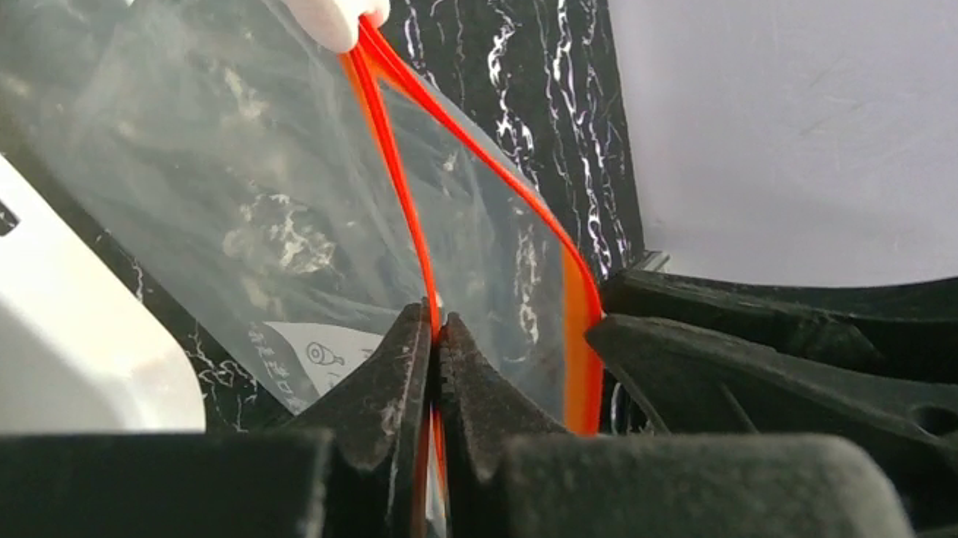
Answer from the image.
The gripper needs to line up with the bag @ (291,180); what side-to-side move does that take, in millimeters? About 89 millimeters left, I think.
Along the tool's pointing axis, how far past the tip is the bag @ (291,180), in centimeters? 18.7 centimeters or so.
